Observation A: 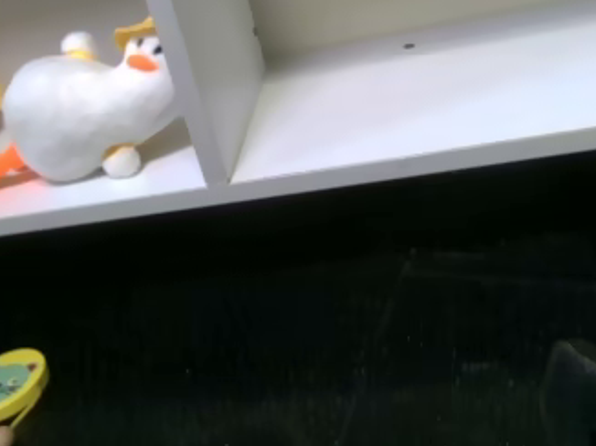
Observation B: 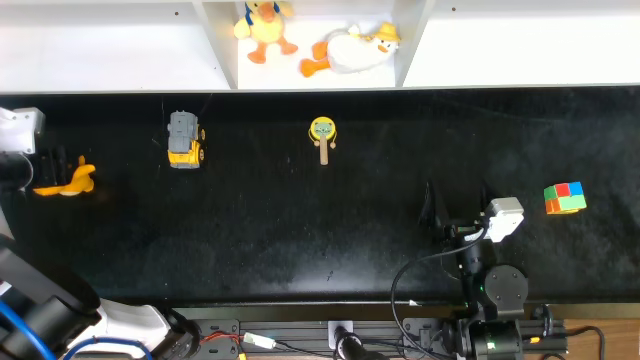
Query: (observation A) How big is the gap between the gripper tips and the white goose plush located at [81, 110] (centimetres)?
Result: 27.1cm in a straight line.
